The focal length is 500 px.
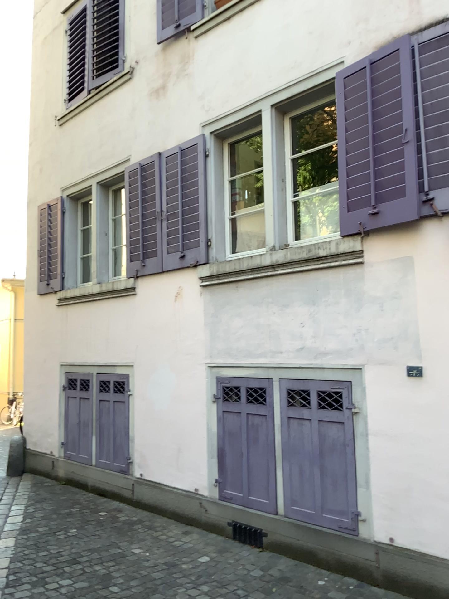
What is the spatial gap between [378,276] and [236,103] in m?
2.31

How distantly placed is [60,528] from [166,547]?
113 cm

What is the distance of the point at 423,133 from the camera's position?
3.50 metres

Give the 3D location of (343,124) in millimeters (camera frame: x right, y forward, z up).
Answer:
(939, 3945, 1379)

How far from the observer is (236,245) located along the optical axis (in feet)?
15.8

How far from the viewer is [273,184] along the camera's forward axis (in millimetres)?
4484

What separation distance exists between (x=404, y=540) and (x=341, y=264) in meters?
2.05

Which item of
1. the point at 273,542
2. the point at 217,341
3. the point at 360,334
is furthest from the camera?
the point at 217,341

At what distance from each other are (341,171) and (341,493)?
8.31ft

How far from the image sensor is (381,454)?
3.65 metres

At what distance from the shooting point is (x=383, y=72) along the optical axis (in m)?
3.66

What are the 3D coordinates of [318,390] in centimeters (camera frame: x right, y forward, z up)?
(76, 407, -76)

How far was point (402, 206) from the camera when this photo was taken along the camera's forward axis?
11.6ft

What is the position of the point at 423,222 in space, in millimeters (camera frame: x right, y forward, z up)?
(1397, 3508, 533)

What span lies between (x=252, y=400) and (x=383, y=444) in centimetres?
128

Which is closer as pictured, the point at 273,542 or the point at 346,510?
the point at 346,510

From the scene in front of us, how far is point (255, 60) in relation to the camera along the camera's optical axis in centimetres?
472

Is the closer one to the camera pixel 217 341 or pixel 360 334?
pixel 360 334

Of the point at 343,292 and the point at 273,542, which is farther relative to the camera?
the point at 273,542

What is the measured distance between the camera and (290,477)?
13.8ft

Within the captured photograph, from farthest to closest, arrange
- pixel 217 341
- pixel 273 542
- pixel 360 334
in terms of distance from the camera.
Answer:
pixel 217 341 → pixel 273 542 → pixel 360 334

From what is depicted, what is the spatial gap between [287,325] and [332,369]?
56 centimetres

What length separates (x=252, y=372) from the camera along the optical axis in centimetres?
453
